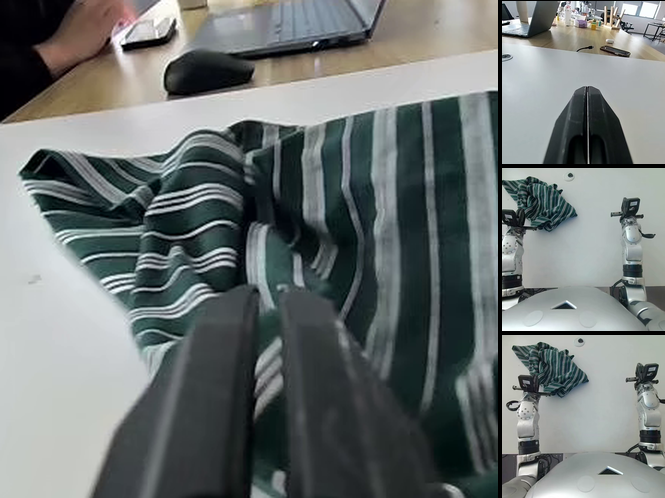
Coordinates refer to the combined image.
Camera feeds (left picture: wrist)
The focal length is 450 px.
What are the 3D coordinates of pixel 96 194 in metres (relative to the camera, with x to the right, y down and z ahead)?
(-0.096, -0.034, 0.283)

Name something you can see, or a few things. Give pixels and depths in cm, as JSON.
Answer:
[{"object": "cloth", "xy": [437, 252], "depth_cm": 16.7}]

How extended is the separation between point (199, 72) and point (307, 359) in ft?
1.60

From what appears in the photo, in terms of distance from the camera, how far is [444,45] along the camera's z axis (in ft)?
1.60

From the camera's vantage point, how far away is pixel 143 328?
17.7 cm

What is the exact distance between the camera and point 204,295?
0.18 m

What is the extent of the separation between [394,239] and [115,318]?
137 millimetres

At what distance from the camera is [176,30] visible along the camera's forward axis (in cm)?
81.4

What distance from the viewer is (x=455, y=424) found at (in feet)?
0.40

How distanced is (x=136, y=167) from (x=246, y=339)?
0.24 m

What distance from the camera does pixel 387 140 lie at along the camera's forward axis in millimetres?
210

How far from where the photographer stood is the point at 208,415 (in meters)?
0.06

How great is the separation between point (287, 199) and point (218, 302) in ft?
0.46

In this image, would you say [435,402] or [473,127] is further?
[473,127]

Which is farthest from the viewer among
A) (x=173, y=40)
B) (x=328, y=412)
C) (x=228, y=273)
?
(x=173, y=40)

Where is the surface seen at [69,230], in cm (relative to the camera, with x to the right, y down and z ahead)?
(-10.6, -1.1, 26.7)

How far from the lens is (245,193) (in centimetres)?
22.5

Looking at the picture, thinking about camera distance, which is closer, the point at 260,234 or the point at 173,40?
the point at 260,234
